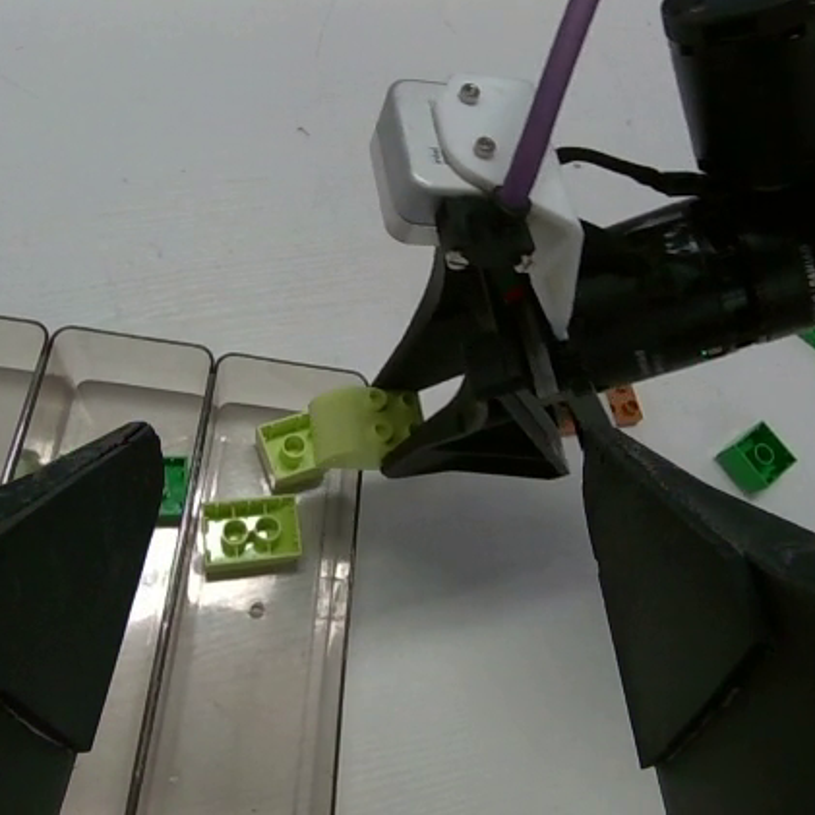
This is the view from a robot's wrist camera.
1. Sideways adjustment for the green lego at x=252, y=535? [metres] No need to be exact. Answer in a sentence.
The lateral move that lines the hand up with the green lego at x=252, y=535 is 0.07 meters left.
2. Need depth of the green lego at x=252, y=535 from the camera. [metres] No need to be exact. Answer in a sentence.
Relative to the camera, the green lego at x=252, y=535 sits at a depth of 0.38 meters.
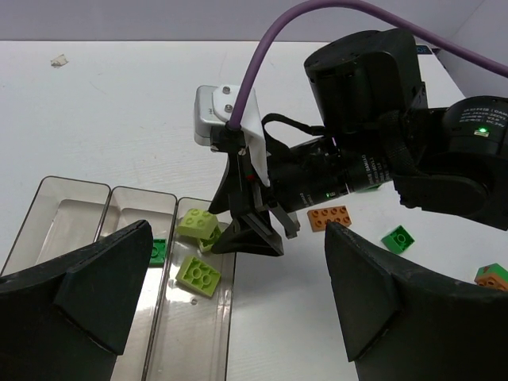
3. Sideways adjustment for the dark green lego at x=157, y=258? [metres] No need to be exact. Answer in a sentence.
The lateral move that lines the hand up with the dark green lego at x=157, y=258 is 0.11 meters left.
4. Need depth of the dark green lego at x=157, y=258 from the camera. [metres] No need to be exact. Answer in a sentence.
Relative to the camera, the dark green lego at x=157, y=258 sits at a depth of 0.40 meters.
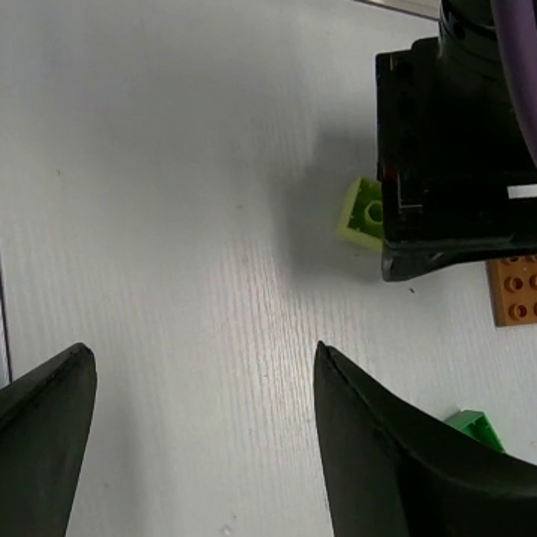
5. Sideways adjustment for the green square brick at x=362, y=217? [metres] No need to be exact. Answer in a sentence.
The lateral move that lines the hand up with the green square brick at x=362, y=217 is 0.08 meters right.
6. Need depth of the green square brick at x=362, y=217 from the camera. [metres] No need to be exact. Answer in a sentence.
Relative to the camera, the green square brick at x=362, y=217 sits at a depth of 0.32 meters.
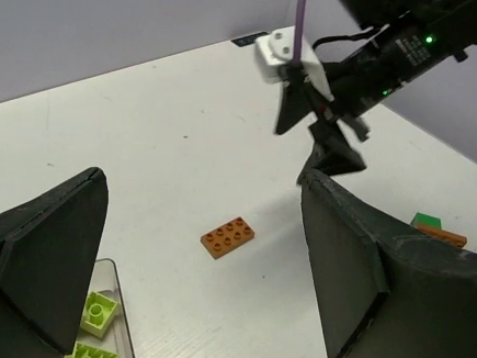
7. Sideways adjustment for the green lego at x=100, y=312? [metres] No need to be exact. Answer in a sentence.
The lateral move that lines the hand up with the green lego at x=100, y=312 is 0.12 meters left.
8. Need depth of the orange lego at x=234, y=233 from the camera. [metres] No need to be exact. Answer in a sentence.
Relative to the camera, the orange lego at x=234, y=233 sits at a depth of 0.54 meters.
